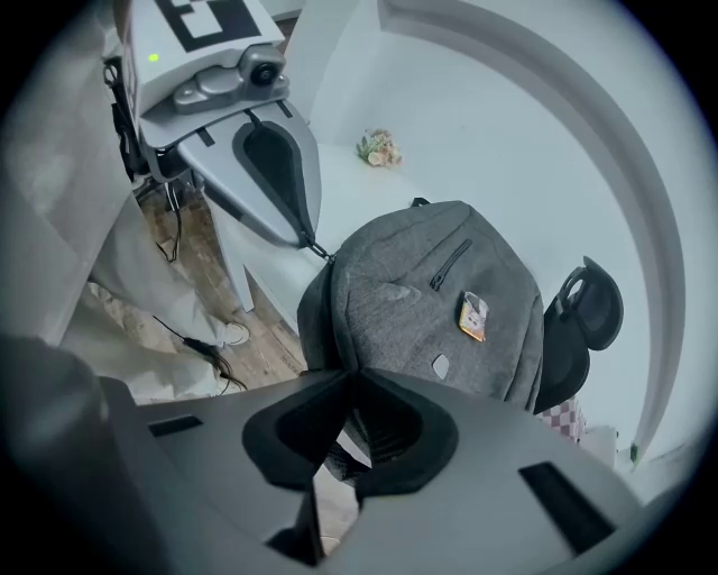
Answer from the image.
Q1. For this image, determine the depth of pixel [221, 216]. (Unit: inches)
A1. 7.0 in

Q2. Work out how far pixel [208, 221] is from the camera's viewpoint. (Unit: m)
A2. 0.901 m

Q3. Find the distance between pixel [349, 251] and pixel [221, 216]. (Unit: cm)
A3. 18.1 cm

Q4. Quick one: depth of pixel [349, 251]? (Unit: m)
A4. 0.152 m

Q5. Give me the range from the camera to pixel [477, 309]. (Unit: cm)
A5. 20.0 cm

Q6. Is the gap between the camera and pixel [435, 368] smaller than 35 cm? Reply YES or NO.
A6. YES

